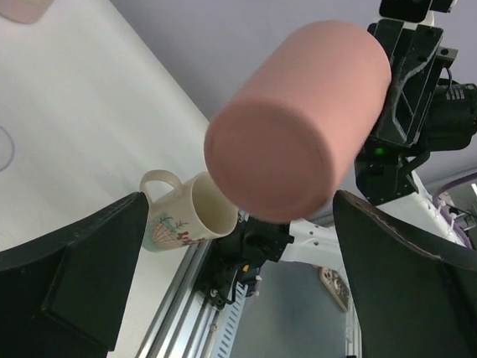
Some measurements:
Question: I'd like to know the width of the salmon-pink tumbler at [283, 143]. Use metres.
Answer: 0.058 metres.

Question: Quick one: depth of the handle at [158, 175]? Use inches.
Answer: 16.8 inches.

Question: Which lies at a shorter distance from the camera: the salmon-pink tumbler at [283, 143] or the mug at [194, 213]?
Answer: The salmon-pink tumbler.

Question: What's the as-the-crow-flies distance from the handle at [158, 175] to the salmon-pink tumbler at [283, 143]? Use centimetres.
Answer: 32.4 centimetres.

